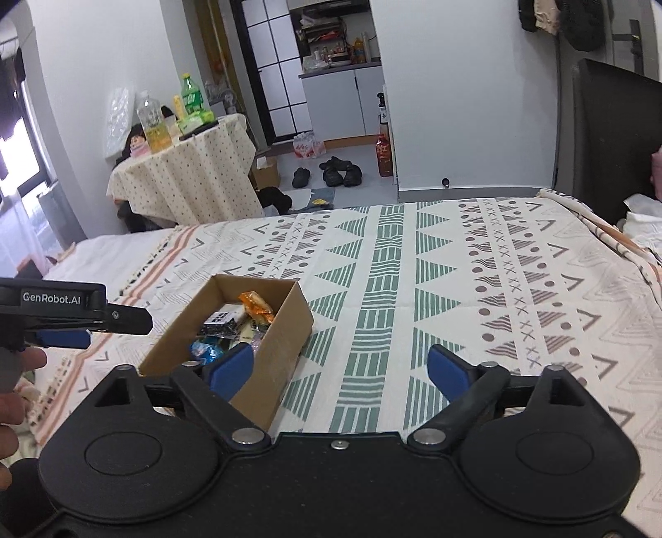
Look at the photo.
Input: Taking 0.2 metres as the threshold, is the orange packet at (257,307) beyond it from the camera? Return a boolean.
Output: True
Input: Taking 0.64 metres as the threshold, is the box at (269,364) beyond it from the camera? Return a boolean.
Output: False
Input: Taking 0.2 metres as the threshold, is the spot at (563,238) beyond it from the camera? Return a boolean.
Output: True
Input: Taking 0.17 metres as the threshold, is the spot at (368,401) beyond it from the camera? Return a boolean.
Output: True
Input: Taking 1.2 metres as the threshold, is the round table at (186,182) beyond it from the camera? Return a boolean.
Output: False
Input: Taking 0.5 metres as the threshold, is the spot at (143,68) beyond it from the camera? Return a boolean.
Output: True
